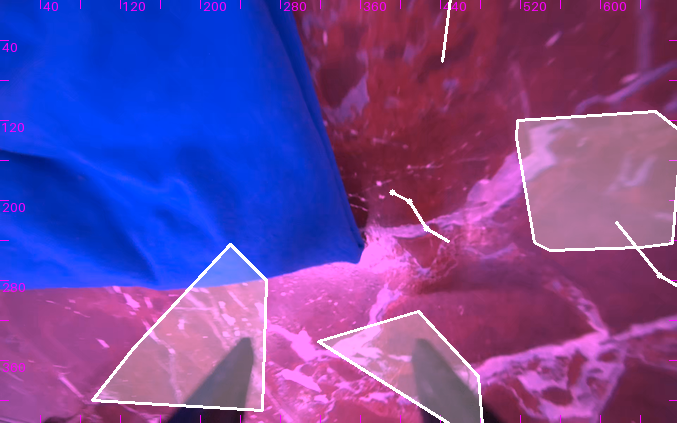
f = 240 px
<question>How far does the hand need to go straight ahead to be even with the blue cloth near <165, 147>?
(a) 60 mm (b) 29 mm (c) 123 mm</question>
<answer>(b) 29 mm</answer>
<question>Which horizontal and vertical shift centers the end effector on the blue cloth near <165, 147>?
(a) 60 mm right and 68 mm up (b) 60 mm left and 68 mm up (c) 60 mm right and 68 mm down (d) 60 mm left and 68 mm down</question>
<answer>(b) 60 mm left and 68 mm up</answer>
